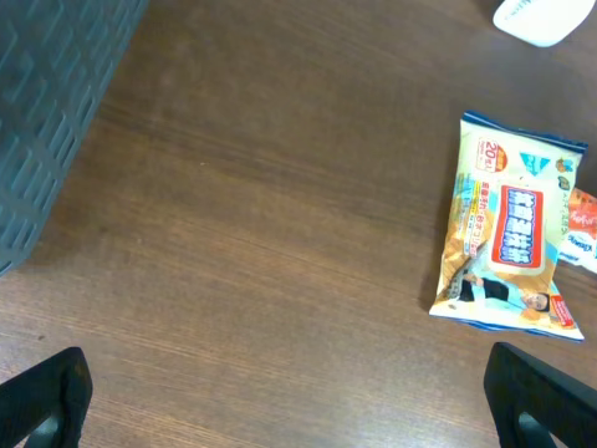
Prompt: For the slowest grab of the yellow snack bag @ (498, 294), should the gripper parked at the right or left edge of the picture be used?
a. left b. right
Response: a. left

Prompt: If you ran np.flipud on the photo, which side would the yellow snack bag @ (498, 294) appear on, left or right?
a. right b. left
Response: a. right

